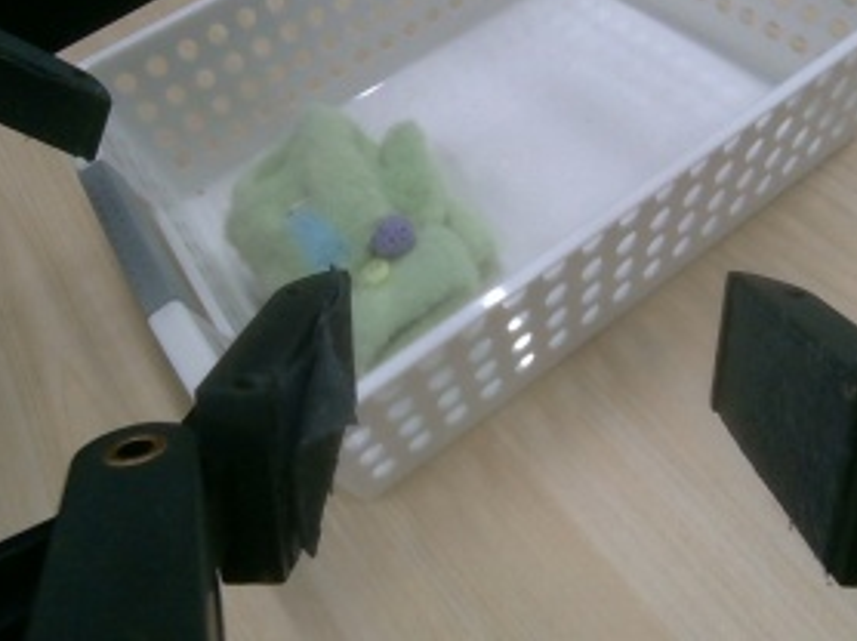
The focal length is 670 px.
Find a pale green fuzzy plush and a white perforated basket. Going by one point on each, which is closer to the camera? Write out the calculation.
Pale green fuzzy plush: pixel (337, 180), depth ≈ 25.0 cm
White perforated basket: pixel (630, 72), depth ≈ 33.6 cm
Compare the depths: 25.0 < 33.6
Closer to the camera: pale green fuzzy plush
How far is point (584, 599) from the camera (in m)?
0.210
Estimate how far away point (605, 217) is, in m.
0.190
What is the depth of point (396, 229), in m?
0.250
